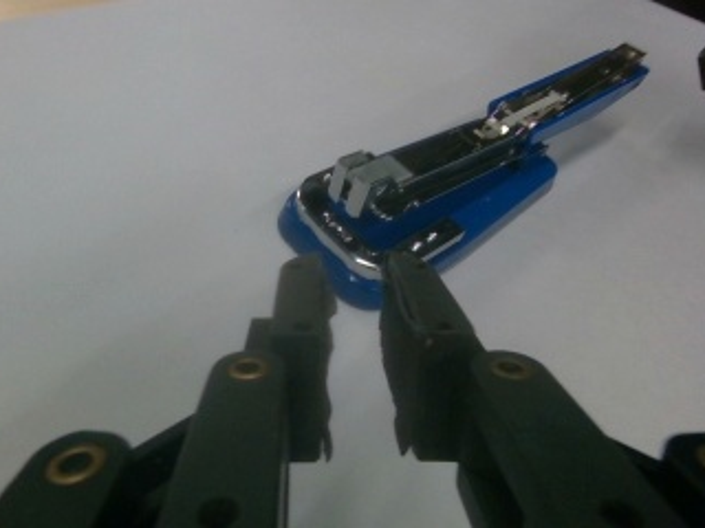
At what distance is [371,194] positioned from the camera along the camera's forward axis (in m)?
0.157

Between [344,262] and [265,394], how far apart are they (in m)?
0.101

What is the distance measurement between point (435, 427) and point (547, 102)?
188mm

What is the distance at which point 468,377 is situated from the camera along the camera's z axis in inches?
2.95

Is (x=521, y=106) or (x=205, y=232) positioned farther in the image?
(x=521, y=106)

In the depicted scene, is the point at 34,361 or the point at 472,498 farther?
the point at 34,361

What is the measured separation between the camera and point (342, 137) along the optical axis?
0.227m

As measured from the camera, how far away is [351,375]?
0.494ft

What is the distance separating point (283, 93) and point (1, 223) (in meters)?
0.141

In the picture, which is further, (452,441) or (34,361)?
(34,361)

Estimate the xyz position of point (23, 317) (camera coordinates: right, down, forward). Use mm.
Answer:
(-100, 16, 135)

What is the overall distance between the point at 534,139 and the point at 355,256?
106 mm

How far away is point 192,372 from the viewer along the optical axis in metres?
0.138

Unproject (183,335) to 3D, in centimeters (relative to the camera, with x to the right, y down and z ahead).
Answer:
(-5.3, 2.2, 14.5)

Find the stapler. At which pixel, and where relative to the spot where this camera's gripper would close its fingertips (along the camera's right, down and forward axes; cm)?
(439, 188), offset (3.3, -3.6, 6.6)

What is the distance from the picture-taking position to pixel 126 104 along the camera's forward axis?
20.6 cm

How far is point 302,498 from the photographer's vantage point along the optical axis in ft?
0.409

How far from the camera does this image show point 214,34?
25.9 cm
